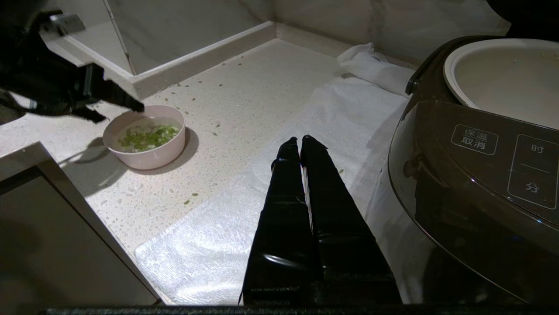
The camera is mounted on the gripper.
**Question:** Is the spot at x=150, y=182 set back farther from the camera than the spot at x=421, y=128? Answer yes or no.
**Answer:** yes

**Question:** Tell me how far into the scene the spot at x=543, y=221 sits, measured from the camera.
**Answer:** 4.9 inches from the camera.

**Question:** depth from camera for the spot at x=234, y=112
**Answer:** I'd say 21.2 inches.

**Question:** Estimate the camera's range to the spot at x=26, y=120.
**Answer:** 20.7 inches, roughly.

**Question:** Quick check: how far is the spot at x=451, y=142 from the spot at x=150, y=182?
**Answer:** About 15.3 inches, straight-line.

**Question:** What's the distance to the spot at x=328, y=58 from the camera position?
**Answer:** Roughly 27.1 inches.

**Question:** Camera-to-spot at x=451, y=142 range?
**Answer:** Looks like 6.3 inches.

